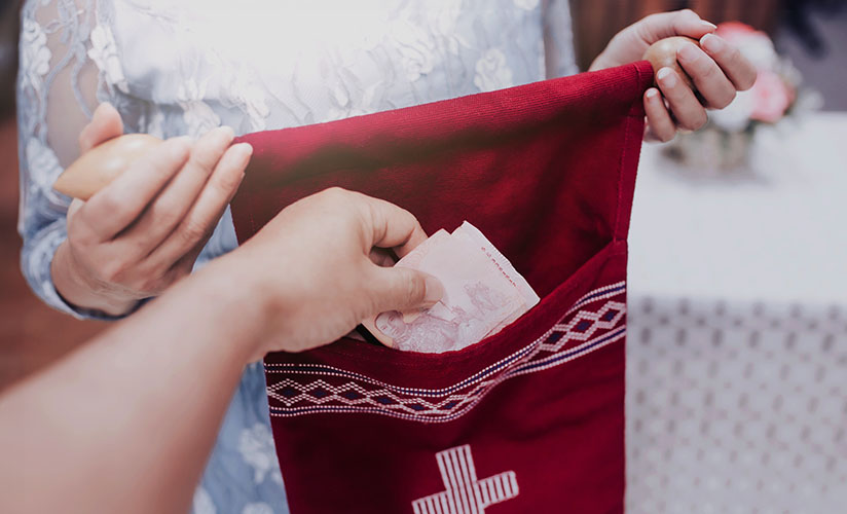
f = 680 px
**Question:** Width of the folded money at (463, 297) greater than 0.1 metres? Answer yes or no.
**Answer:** No.

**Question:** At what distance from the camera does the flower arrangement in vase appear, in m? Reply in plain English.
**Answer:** Maybe 0.696 metres.

